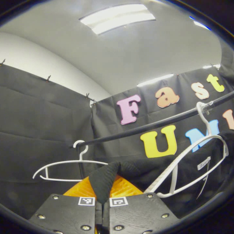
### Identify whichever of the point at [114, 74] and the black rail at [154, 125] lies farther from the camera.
point at [114, 74]

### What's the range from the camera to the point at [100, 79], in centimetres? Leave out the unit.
249.1

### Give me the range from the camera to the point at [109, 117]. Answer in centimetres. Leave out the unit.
123.7

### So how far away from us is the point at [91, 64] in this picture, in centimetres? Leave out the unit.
203.3

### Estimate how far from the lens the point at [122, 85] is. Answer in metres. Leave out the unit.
2.820

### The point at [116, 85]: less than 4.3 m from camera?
Yes.

